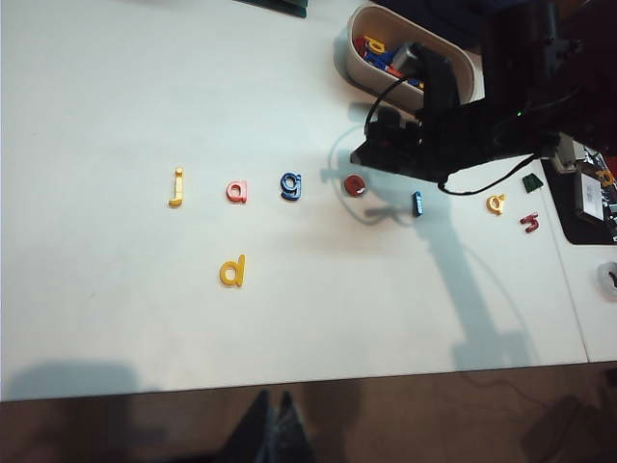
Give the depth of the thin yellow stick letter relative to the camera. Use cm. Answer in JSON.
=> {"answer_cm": 44.3}
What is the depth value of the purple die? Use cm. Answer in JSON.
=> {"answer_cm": null}
